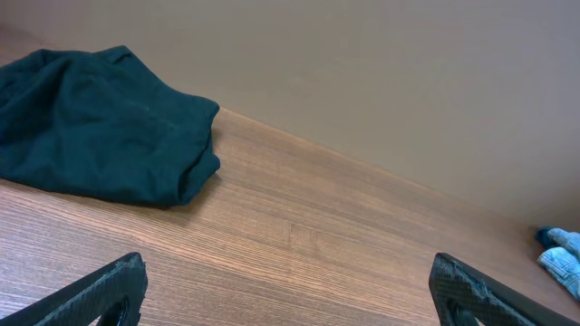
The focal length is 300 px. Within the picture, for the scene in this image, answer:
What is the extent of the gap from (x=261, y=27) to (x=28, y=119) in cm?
37.2

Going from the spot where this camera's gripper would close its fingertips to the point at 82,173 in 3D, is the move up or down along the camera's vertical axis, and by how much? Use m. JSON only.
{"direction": "up", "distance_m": 0.025}

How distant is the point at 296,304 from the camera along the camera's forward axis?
0.289 meters

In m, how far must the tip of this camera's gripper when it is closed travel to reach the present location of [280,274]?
0.233

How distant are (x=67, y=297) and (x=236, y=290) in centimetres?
22.9

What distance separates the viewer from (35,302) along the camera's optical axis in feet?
0.673

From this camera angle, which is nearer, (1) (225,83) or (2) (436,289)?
(2) (436,289)

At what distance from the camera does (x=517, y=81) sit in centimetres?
56.2

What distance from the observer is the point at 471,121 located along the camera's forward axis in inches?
23.96

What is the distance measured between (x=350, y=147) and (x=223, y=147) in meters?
0.296

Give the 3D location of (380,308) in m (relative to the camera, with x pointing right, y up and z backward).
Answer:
(0.101, -0.163, -0.329)

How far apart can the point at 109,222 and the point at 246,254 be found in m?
0.138

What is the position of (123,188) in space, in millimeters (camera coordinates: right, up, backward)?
(-162, -24, -284)

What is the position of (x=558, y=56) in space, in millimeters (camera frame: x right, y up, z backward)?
(493, 198, -536)

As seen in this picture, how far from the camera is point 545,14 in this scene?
1.639ft

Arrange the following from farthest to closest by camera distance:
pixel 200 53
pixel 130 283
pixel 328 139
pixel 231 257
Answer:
pixel 328 139 → pixel 200 53 → pixel 231 257 → pixel 130 283

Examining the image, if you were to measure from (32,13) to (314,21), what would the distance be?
0.502 m

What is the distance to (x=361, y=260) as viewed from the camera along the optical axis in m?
0.383

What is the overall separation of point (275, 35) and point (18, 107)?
38.5 centimetres

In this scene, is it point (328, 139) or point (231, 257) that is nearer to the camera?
point (231, 257)

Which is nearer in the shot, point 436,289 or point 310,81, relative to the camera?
point 436,289

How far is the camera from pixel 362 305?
1.057 feet

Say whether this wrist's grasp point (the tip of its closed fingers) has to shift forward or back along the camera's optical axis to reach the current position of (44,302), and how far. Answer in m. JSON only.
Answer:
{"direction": "back", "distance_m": 0.033}

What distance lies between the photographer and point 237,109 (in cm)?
60.4

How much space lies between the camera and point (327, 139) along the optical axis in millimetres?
637

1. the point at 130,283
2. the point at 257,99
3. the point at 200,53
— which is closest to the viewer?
the point at 130,283

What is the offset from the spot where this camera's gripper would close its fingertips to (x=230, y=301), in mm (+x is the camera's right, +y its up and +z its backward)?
(-53, -90, -169)
